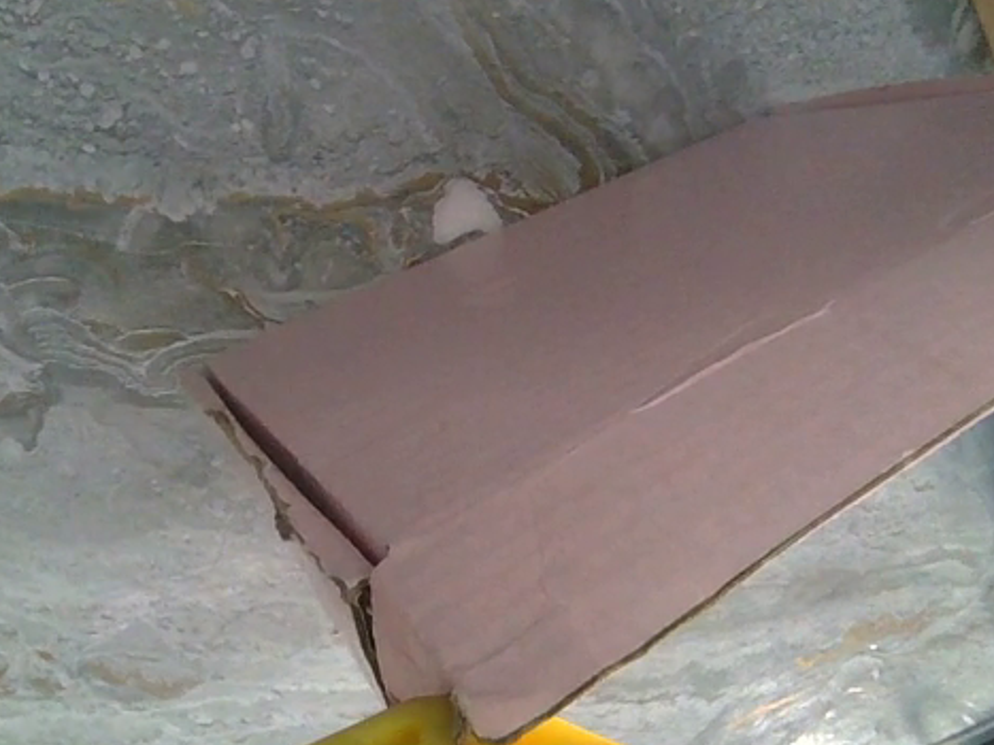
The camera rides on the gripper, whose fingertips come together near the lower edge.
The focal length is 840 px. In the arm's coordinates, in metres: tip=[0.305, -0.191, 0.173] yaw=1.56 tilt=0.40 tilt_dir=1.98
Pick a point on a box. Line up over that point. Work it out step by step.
Box: pixel (528, 448)
Going straight down, the gripper lands at: (252, 404)
Offset right in the image ≈ 0.026 m
Offset up in the image ≈ 0.020 m, after correcting for the viewing angle (in raw pixels, the point is below the landing spot)
Image right, in the arm's axes = (cos(yaw), sin(yaw)) = (cos(1.56), sin(1.56)) = (0.011, 1.000)
Image up, in the arm's axes = (-sin(yaw), cos(yaw)) = (-1.000, 0.011)
Move = offset right * image right + offset up * image up = 0.026 * (0.011, 1.000) + 0.020 * (-1.000, 0.011) = (-0.020, 0.026) m
Goal = tip + move = (0.305, -0.191) + (-0.020, 0.026) = (0.285, -0.165) m
Length of the move = sqrt((-0.020)^2 + 0.026^2) = 0.033 m
Lined up before moving (within 0.02 m)? 0.033 >= 0.02, so no
